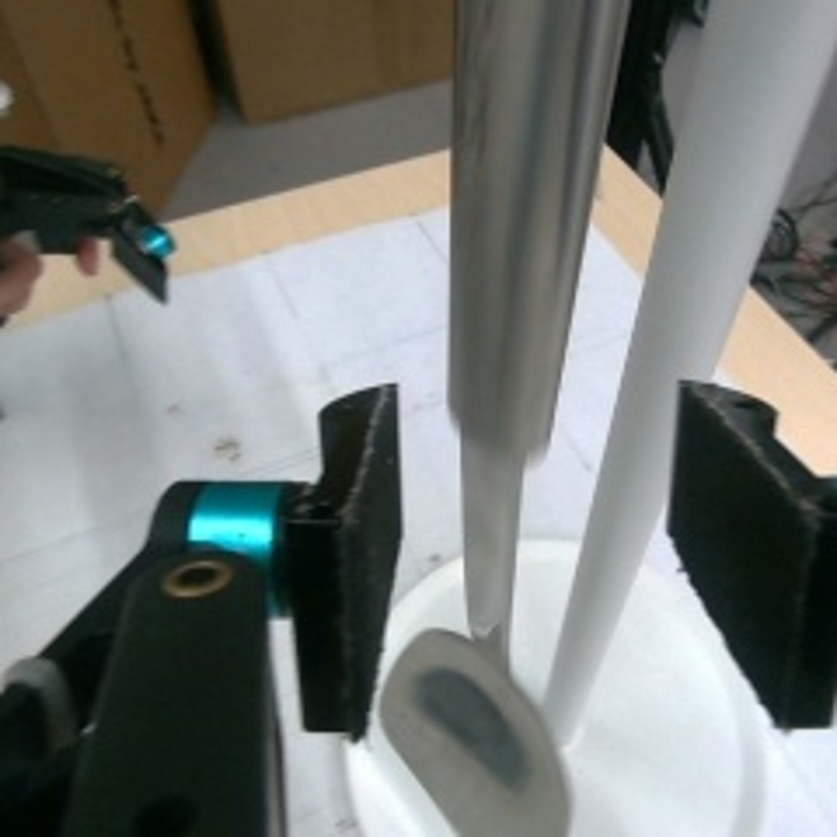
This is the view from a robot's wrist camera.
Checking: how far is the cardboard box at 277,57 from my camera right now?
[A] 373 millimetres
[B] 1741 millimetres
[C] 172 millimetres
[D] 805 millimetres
B
